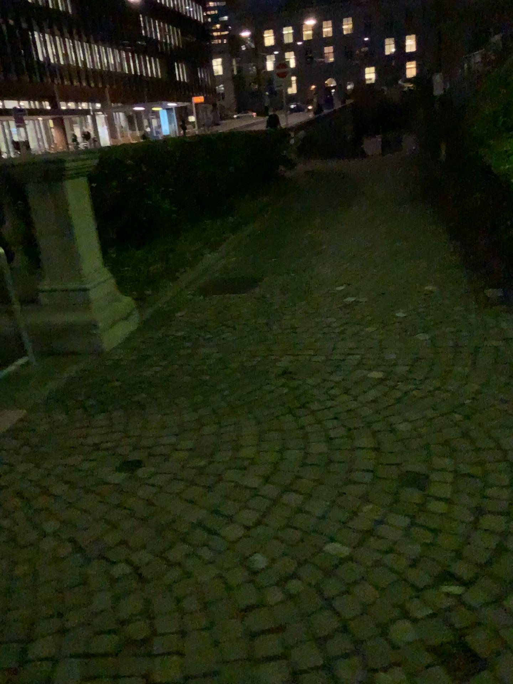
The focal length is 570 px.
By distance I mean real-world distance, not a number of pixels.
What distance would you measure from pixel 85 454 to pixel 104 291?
6.07ft

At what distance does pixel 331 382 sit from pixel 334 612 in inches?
65.9

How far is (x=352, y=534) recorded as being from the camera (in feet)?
6.79

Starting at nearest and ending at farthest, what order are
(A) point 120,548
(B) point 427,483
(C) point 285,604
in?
(C) point 285,604 → (A) point 120,548 → (B) point 427,483

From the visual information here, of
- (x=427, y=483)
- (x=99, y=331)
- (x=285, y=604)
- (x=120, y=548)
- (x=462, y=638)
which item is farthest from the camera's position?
(x=99, y=331)

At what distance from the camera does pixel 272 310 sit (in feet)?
15.5

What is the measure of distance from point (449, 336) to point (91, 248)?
8.82 ft

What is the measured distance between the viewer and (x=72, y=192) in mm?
4121

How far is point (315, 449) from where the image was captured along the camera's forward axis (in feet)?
8.71

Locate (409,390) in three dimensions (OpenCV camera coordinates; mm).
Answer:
(843, 306, 3107)

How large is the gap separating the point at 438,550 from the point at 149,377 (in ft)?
7.52

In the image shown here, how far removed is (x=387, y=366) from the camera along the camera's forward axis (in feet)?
11.3

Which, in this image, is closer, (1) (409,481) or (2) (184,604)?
(2) (184,604)

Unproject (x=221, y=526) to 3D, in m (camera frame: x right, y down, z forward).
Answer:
(-0.13, 0.75, 2.20)

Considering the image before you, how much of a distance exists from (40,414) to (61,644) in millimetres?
1826

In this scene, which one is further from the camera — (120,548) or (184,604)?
(120,548)

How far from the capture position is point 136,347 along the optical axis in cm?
430

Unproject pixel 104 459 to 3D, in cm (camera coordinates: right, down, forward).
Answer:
(-76, 63, 283)

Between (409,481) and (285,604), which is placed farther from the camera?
(409,481)

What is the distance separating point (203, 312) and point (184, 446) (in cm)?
223

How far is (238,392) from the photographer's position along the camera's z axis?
3.33m

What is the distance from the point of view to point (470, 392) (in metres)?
2.99

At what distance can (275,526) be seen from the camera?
2166 millimetres
